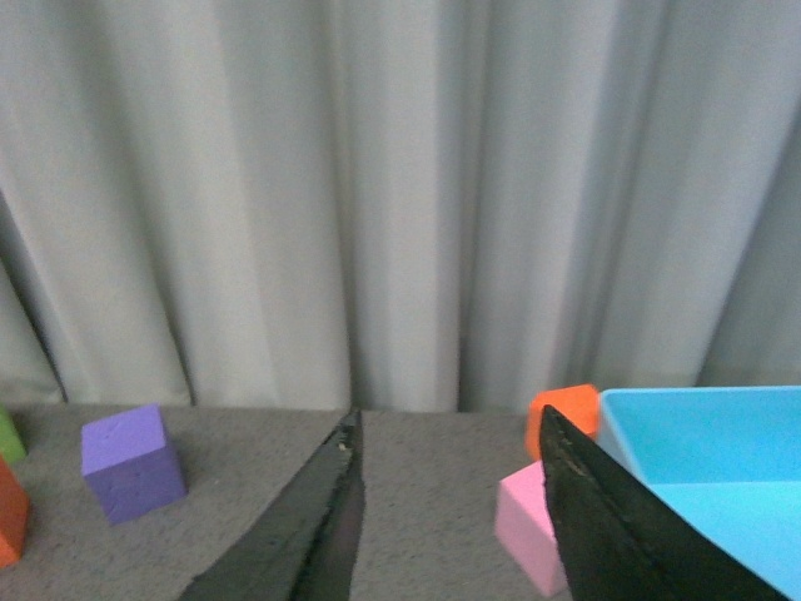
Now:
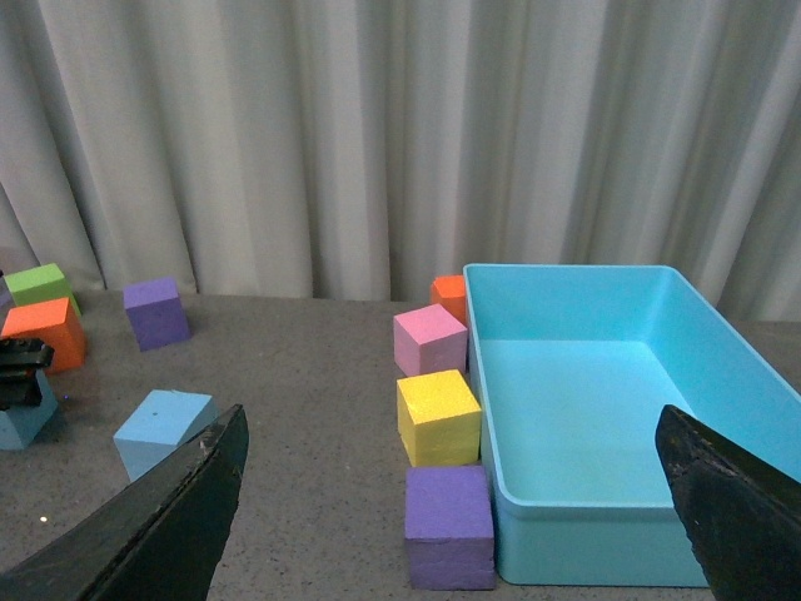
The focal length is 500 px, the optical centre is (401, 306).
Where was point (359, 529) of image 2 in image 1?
out of view
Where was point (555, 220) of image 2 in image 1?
[697, 302]
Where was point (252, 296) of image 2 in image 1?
[268, 408]
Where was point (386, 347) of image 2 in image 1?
[475, 504]
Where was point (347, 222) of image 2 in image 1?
[403, 310]
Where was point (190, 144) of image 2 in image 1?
[177, 210]
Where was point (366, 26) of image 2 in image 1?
[445, 35]
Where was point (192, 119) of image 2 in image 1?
[178, 175]
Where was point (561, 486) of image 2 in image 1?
out of view
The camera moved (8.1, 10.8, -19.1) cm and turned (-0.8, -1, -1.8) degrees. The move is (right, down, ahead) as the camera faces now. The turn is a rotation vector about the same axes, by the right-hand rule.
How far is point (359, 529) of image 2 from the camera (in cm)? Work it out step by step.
In image 1: out of view, so can't triangulate
Estimated depth ≈ 38.8 cm
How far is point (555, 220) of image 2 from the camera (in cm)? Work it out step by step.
In image 1: (697, 302)
Lens distortion: small
Without the rotation = (697, 302) rotated by (0.8, 1, 1.8) degrees = (709, 304)
Shift in x = 709 - 555 = 154 px
Pixels from centre = 709 - 401 = 308 px
Depth = (focal length · move right - pixels from centre · move ahead) / shift = (500 · 8.1 - 308 · (-19.1)) / 154 = (4050 - (-5882.8)) / 154 = 9932.8 / 154 = 64.5 cm
